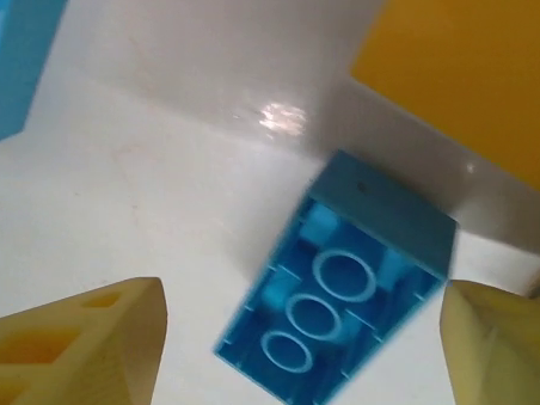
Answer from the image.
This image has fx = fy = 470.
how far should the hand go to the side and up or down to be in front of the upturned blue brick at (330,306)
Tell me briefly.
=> Roughly 0.6cm right and 0.7cm down.
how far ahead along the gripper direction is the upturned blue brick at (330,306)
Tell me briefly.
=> About 0.6cm.
